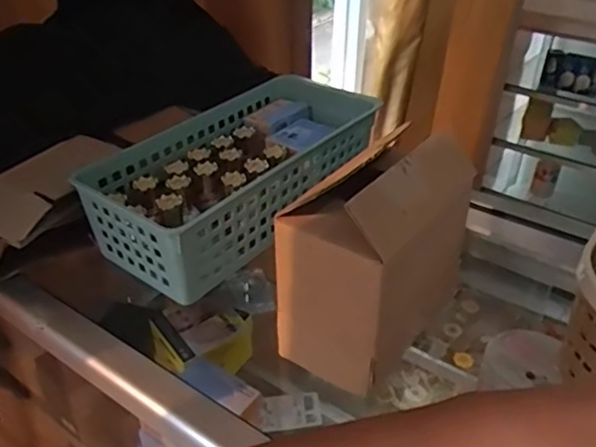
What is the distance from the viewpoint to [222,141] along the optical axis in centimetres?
59.7

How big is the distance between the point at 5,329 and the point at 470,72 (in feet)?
4.287

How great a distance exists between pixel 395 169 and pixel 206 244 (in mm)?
172

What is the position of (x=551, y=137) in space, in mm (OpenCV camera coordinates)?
(766, -261, 1789)

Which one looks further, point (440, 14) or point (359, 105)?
point (440, 14)

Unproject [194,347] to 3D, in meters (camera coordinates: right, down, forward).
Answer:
(-0.116, 0.139, 0.654)

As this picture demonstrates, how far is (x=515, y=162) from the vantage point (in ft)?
7.024

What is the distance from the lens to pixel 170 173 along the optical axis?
0.542 metres

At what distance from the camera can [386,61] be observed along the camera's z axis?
1247 millimetres

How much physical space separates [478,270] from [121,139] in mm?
1632

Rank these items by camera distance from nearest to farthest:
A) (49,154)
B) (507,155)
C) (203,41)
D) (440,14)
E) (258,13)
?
(49,154)
(203,41)
(258,13)
(440,14)
(507,155)

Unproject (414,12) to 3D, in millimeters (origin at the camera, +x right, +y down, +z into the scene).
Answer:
(229, -414, 1157)

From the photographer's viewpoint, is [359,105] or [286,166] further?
[359,105]

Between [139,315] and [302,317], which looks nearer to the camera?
[302,317]

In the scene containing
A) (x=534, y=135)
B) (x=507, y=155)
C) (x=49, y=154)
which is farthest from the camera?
(x=507, y=155)

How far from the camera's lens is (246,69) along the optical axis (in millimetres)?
818

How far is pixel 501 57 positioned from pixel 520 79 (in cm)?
29.2

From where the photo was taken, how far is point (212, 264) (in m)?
0.489

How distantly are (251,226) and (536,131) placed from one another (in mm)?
1562

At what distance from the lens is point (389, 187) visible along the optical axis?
1.180ft

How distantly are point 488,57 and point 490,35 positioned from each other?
0.062 m

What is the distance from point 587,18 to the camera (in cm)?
166.4

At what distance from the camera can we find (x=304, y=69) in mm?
930
